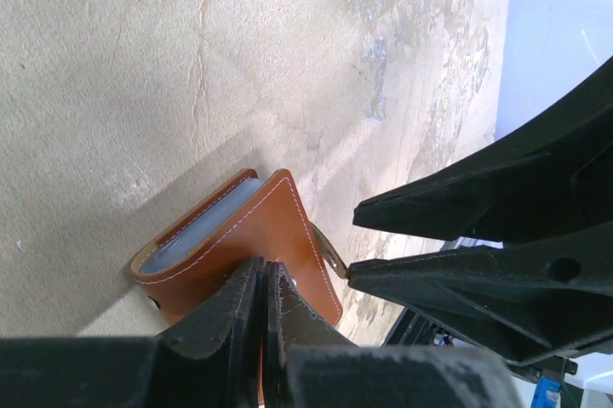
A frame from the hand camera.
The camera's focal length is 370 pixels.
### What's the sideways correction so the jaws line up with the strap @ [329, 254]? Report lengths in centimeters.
For the strap @ [329, 254]: 3.2 cm right.

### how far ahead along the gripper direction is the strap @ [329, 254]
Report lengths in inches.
1.2 in forward.

